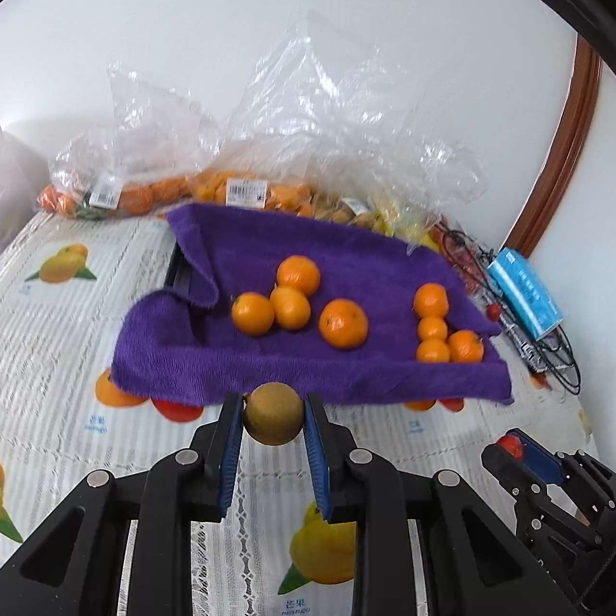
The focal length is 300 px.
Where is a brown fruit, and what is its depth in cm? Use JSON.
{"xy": [272, 413], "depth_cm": 10.7}
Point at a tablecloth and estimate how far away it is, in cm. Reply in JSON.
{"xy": [38, 338], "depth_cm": 19.0}
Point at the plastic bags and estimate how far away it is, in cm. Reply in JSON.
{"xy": [246, 190], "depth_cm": 36.2}
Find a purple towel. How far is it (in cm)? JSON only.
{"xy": [325, 252], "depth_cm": 34.4}
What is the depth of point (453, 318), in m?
0.301
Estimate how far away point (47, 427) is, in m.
0.150
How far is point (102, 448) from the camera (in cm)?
15.5
